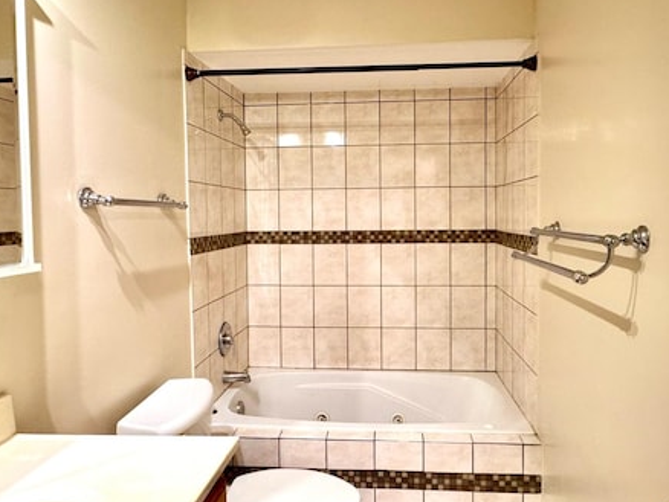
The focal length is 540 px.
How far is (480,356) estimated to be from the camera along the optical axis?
10.1 feet

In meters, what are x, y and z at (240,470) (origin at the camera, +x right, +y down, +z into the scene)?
(-0.40, 0.95, 2.31)

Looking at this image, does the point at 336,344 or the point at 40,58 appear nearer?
the point at 40,58

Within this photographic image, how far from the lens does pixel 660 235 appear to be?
112 cm

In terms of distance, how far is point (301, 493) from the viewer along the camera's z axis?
1.81m

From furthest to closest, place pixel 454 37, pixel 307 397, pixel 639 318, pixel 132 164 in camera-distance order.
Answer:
1. pixel 307 397
2. pixel 454 37
3. pixel 132 164
4. pixel 639 318

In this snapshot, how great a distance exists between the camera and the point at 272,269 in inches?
128

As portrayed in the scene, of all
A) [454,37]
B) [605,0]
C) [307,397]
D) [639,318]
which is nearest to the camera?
[639,318]

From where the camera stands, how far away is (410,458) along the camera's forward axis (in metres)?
2.21

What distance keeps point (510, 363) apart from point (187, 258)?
163 centimetres

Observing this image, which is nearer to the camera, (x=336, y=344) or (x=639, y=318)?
(x=639, y=318)

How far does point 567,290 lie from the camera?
5.85 ft

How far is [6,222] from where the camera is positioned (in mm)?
1245

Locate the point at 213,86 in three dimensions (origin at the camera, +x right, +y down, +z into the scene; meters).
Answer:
(-0.58, -0.79, 2.67)

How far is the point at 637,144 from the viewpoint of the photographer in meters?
1.24

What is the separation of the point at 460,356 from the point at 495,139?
49.2 inches

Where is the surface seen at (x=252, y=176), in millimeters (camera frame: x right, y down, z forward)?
(-480, -439, 3244)

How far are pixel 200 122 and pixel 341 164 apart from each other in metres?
0.93

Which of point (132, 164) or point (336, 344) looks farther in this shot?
point (336, 344)

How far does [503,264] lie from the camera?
2813mm

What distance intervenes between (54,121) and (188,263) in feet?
3.11

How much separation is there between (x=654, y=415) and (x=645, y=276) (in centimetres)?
31

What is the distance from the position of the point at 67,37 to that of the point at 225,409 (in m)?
1.67
